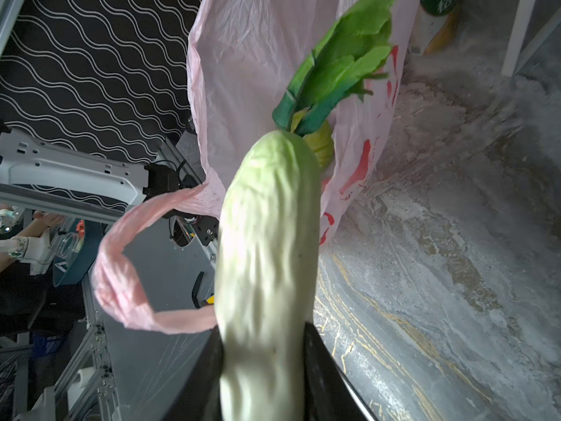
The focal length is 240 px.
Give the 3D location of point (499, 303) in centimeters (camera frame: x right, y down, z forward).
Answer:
(23.5, 9.4, 27.5)

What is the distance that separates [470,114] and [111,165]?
544 millimetres

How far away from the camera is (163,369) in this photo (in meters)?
0.499

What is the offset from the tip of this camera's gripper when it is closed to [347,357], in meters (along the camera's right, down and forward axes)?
(0.099, 0.140, 0.240)

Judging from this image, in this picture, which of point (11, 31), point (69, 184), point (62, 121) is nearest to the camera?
point (69, 184)

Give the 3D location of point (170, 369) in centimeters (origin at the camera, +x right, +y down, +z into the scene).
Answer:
(-23.5, 31.6, 48.9)

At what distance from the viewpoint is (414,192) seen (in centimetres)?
34.0

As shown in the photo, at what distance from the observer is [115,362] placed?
0.590 m

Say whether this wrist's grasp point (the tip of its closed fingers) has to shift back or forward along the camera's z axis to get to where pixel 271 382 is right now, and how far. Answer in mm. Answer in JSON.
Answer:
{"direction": "back", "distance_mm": 23}

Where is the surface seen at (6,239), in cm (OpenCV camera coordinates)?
(-119.2, 12.0, 92.5)

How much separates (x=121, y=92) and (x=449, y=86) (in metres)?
0.703

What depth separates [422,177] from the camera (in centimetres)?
33.9

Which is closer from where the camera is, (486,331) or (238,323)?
(238,323)

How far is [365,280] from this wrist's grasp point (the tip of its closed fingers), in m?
0.284

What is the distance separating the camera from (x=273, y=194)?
0.086 meters

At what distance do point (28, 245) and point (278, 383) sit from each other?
1.434m

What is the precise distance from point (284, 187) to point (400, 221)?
303 millimetres

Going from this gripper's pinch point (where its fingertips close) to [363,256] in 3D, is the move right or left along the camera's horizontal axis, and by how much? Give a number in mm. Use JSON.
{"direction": "right", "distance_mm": 127}

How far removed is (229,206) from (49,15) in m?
0.666

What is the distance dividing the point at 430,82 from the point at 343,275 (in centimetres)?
29.7

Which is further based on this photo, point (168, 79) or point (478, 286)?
point (168, 79)

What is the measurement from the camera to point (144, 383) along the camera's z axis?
51.9 cm

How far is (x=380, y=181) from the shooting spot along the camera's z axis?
0.365 metres

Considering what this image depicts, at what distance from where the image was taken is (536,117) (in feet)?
0.967

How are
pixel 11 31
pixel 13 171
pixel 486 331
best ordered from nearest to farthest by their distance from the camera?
pixel 486 331
pixel 13 171
pixel 11 31

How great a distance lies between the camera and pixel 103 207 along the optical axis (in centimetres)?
66.3

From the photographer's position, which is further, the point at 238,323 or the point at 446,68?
the point at 446,68
